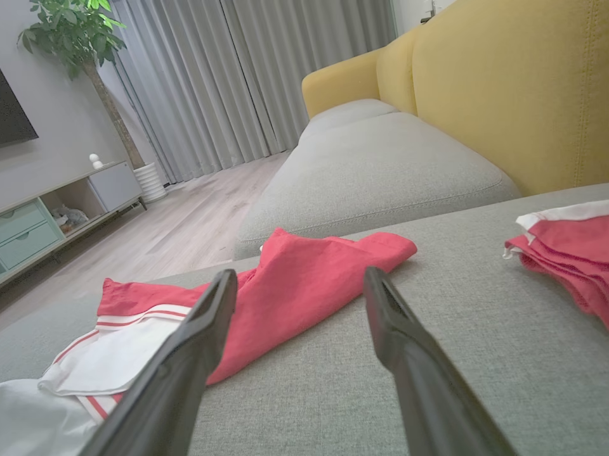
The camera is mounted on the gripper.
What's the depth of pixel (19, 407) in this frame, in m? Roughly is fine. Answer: It's about 0.21m away.
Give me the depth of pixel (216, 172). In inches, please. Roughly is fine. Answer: Roughly 150in from the viewpoint.
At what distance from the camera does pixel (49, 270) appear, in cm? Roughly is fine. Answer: It's 211cm away.
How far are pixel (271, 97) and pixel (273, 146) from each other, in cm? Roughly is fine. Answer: Around 51cm.
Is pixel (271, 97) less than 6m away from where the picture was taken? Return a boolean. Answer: True
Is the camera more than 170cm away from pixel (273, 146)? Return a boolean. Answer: True
